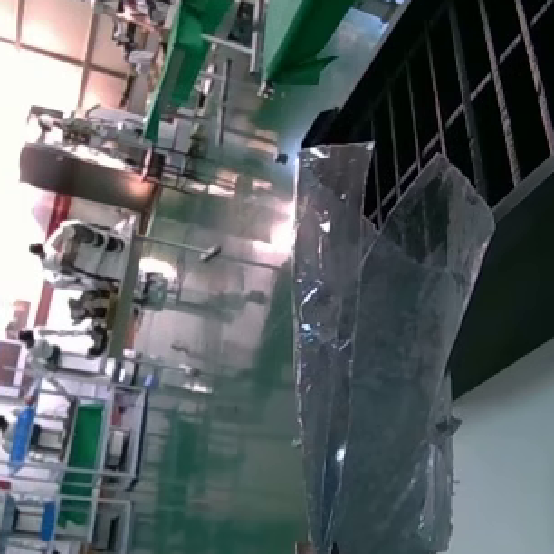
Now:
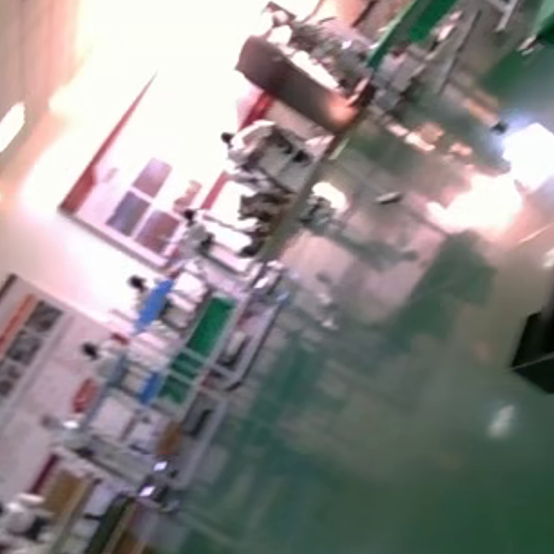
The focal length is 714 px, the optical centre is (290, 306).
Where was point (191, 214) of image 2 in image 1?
[28, 335]
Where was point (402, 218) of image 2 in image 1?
[232, 265]
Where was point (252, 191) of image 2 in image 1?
[79, 291]
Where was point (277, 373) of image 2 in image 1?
[169, 455]
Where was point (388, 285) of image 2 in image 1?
[242, 331]
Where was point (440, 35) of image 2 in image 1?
[203, 90]
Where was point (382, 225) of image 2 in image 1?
[216, 278]
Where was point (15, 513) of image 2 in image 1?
out of view
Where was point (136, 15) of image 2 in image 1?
out of view
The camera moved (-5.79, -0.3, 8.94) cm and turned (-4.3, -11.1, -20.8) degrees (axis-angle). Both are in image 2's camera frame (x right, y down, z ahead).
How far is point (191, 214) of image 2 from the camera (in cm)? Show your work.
Match in image 1: (28, 335)
Lens distortion: small
Without the rotation = (28, 335) rotated by (4.3, 11.1, 20.8) degrees = (189, 216)
Disparity in x = 189 - 191 = -2 px, too small to triangulate
Depth by eye ≈ 735.3 cm
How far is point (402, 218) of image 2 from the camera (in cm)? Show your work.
Match in image 1: (232, 265)
Lens distortion: small
Without the rotation = (232, 265) rotated by (4.3, 11.1, 20.8) degrees = (396, 218)
Disparity in x = 396 - 402 = -6 px, too small to triangulate
Depth by eye ≈ 502.2 cm
